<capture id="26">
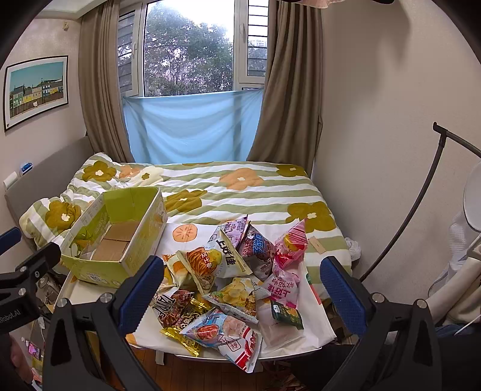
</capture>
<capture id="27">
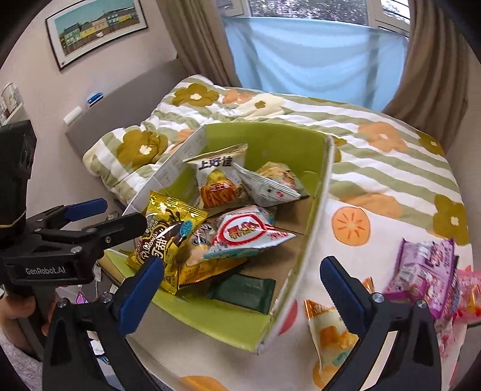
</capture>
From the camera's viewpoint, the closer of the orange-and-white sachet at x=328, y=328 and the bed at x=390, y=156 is the orange-and-white sachet.
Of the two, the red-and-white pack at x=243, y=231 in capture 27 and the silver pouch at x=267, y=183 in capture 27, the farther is the silver pouch.
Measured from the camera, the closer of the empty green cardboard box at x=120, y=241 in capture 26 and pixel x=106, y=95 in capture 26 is the empty green cardboard box at x=120, y=241 in capture 26.
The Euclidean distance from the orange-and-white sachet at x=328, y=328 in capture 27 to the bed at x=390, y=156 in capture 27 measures 2.6 feet.
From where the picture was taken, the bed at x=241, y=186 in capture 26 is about 3.8 feet away.
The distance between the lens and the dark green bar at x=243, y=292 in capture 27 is 0.8 feet.
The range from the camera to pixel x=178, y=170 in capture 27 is 1.0 feet.
